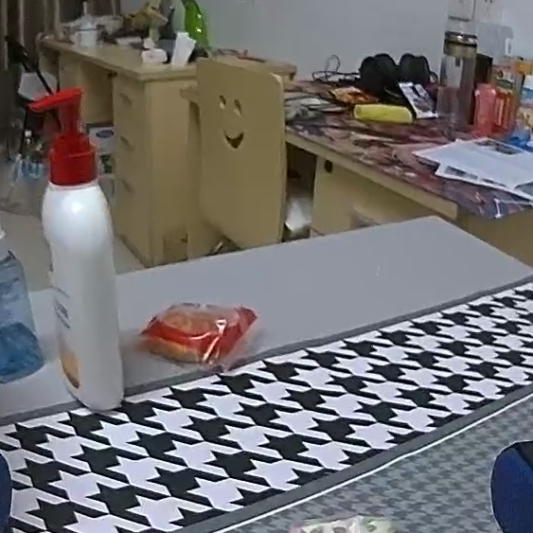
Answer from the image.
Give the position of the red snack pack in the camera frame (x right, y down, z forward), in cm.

(-3.5, 4.1, 41.5)

